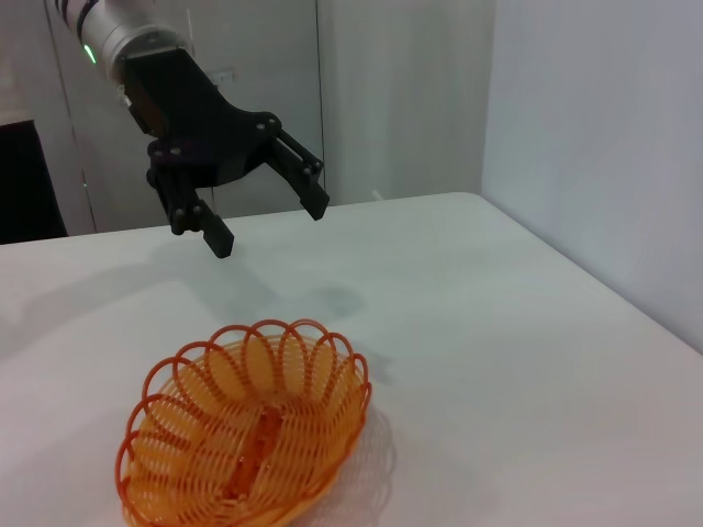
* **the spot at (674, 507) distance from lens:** 408 mm.
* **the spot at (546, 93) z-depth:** 732 mm.
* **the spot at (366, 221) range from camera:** 806 mm.
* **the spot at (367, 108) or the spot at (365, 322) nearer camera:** The spot at (365, 322).
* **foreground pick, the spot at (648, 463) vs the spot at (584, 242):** The spot at (648, 463).
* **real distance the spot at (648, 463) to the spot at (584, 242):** 303 mm.
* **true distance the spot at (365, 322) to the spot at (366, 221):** 236 mm.
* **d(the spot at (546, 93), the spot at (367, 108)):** 952 mm.
